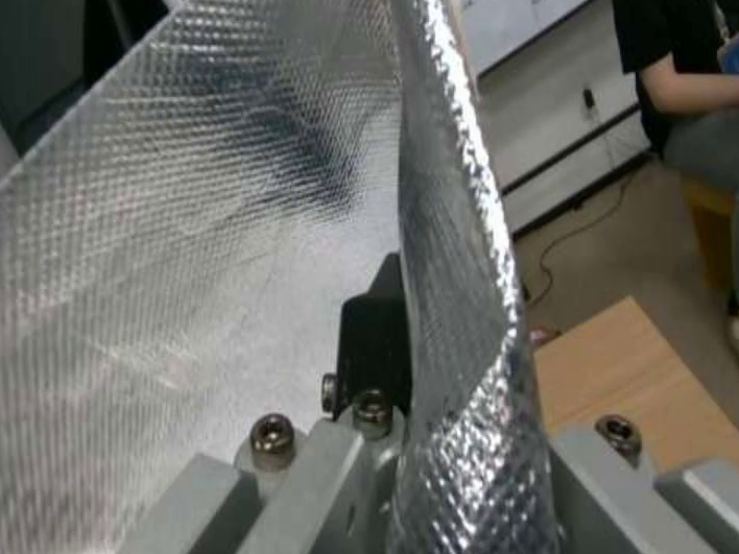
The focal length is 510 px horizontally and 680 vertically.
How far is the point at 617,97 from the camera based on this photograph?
265.8 centimetres

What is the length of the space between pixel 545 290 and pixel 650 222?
524 millimetres

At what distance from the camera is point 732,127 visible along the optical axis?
4.448 feet

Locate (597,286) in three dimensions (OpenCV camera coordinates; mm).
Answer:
(985, 30, 2170)

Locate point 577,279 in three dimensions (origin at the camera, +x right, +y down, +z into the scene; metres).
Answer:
(0.949, 0.007, 2.289)

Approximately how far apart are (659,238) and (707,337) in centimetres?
62.5

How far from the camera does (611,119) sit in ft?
8.782

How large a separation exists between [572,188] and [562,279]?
2.009 ft

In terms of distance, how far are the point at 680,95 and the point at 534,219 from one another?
1.429 meters

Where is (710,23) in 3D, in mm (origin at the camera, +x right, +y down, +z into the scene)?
(962, -537, 1399)

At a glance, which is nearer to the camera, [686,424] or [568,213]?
[686,424]

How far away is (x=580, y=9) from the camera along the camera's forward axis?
7.474 ft

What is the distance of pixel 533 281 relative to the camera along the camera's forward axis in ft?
8.116

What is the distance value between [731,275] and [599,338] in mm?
1350

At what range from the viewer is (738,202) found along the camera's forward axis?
1347 millimetres

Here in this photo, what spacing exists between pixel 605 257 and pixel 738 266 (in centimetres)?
90.0

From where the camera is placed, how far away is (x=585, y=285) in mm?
2219

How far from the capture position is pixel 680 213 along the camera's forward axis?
2.223 m

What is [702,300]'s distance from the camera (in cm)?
177.1
